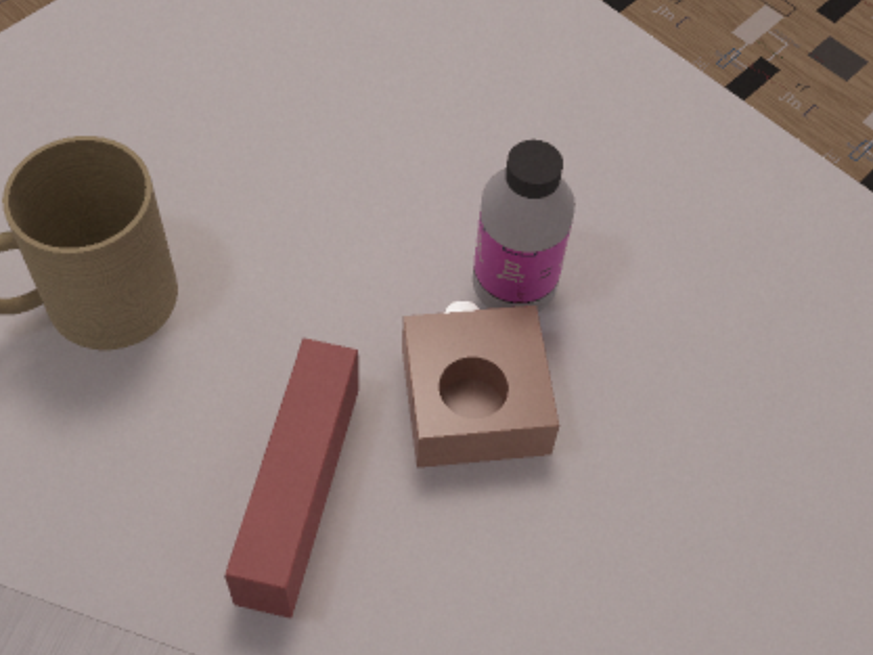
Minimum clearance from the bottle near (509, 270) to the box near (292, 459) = 0.094 meters
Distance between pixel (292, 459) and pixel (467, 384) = 0.119 meters
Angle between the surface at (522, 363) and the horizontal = 0°
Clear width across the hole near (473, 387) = 0.038 meters
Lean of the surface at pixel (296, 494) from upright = 90°
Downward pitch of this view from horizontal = 59°
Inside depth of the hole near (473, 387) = 0.026 meters
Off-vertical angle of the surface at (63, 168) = 0°
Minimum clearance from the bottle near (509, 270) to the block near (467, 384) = 0.015 meters
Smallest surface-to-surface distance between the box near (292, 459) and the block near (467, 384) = 0.027 meters
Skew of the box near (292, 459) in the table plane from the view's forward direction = 9°
